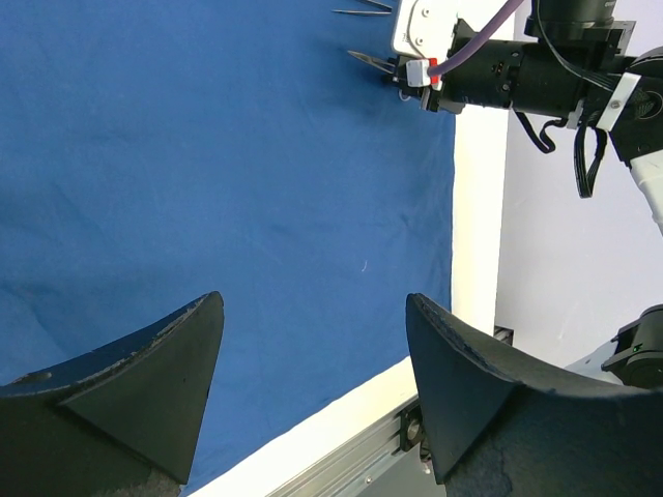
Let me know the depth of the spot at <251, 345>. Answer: 37.4 centimetres
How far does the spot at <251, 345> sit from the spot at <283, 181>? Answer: 15.4 centimetres
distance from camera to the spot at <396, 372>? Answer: 57.0 centimetres
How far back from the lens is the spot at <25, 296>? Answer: 24.4 centimetres
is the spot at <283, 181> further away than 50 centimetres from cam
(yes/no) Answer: No
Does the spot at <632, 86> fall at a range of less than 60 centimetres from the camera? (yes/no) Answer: Yes
